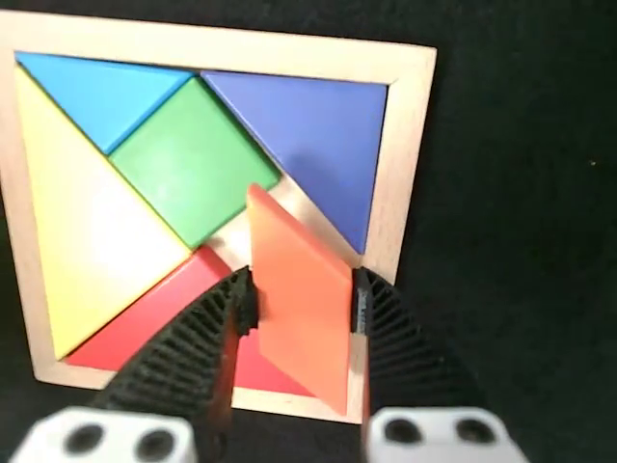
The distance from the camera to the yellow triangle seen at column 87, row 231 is 13.9 centimetres.
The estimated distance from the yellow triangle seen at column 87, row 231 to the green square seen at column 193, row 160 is 4.3 centimetres.
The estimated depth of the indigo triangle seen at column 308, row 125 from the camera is 12.1 centimetres.
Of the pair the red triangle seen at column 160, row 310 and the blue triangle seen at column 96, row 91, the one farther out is the red triangle.
